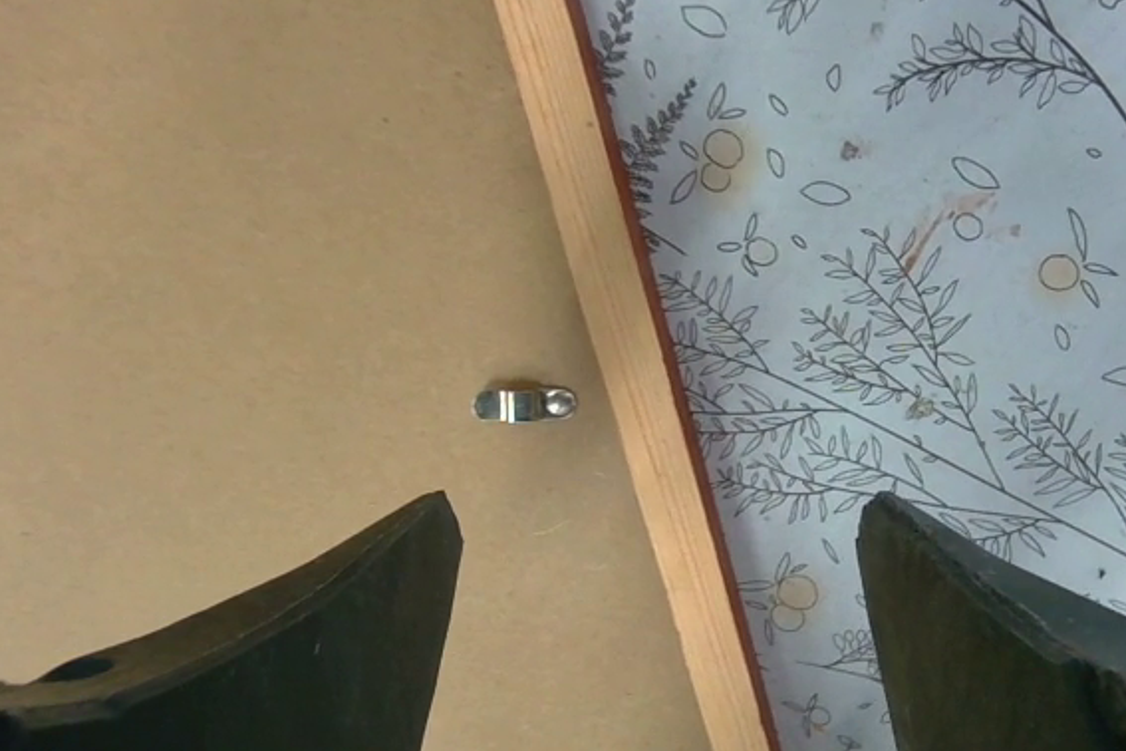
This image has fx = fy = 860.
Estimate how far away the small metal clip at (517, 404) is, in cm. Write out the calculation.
Actual size ≈ 2.4 cm
Endpoints: (475, 404), (576, 404)
Size in the image = 576 − 475 = 101 px
Depth = focal length × actual size ÷ size in the image = 860 × 2.4 ÷ 101 = 20.4 cm
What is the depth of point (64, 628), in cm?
24.1
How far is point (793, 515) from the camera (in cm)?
21.2
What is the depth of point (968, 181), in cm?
18.5
